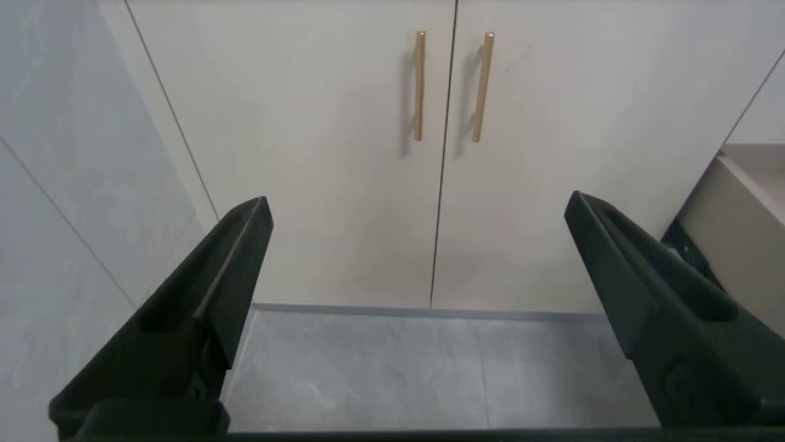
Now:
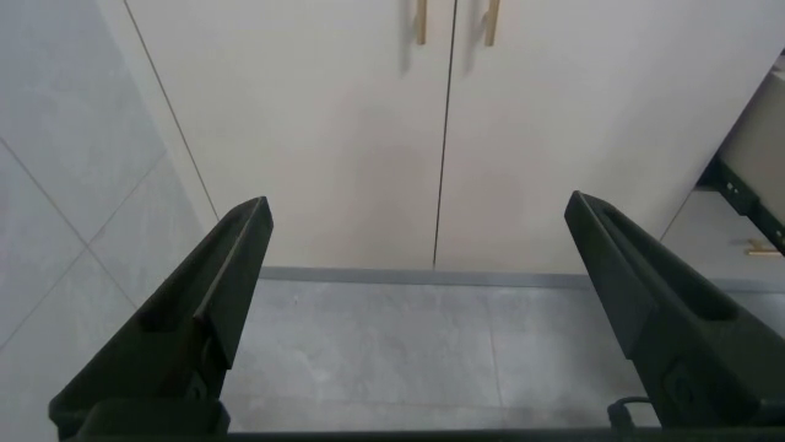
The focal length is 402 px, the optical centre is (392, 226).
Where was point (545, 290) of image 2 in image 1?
[532, 322]
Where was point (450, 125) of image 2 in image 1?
[444, 196]
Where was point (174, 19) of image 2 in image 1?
[207, 114]
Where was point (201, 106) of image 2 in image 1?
[227, 179]
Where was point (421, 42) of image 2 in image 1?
[418, 138]
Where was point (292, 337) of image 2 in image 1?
[303, 366]
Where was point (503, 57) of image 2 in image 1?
[488, 145]
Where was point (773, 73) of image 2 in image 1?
[719, 157]
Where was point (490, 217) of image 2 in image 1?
[480, 266]
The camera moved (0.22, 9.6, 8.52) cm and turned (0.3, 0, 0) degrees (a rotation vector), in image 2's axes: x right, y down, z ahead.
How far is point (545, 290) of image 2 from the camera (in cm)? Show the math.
In image 1: (532, 322)
Lens distortion: small
Without the rotation = (532, 322) rotated by (-0.3, 0, 0) degrees = (532, 324)
Parallax in y = 324 - 290 = 34 px
Pixels from centre = 324 - 226 = 98 px
Depth = (focal length * move down - pixels from centre * move ahead) / parallax = (402 * 9.6 - 98 * 8.52) / 34 = (3859.2 - 834.96) / 34 = 3024.24 / 34 = 88.9 cm
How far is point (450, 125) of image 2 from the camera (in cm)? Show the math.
In image 1: (444, 196)
Lens distortion: small
Without the rotation = (444, 196) rotated by (-0.3, 0, 0) degrees = (444, 198)
Parallax in y = 198 - 125 = 73 px
Pixels from centre = 198 - 226 = -28 px
Depth = (focal length * move down - pixels from centre * move ahead) / parallax = (402 * 9.6 - (-28) * 8.52) / 73 = (3859.2 - (-238.56)) / 73 = 4097.76 / 73 = 56.1 cm
